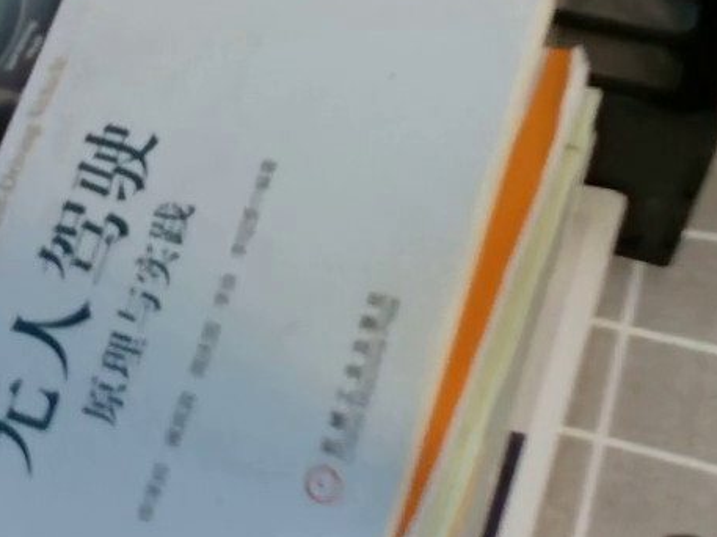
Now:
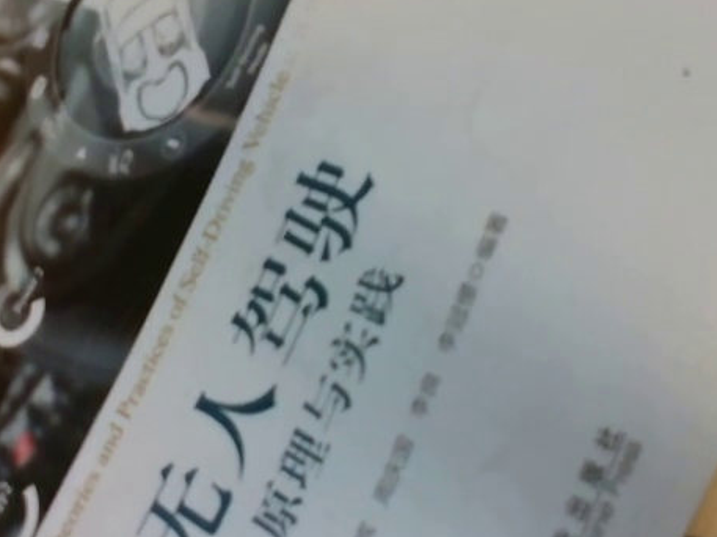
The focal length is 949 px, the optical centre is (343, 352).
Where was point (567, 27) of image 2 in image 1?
out of view
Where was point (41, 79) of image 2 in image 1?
out of view
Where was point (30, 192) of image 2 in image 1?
out of view
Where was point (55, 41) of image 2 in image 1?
out of view
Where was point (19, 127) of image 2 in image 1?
out of view
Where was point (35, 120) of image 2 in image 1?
out of view
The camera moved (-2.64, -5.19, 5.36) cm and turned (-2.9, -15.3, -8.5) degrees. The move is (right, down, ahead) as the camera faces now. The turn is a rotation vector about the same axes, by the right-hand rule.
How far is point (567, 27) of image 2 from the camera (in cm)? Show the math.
In image 1: out of view, so can't triangulate
Estimated depth: about 14.0 cm
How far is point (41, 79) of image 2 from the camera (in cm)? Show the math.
In image 1: out of view, so can't triangulate
Estimated depth: about 19.9 cm
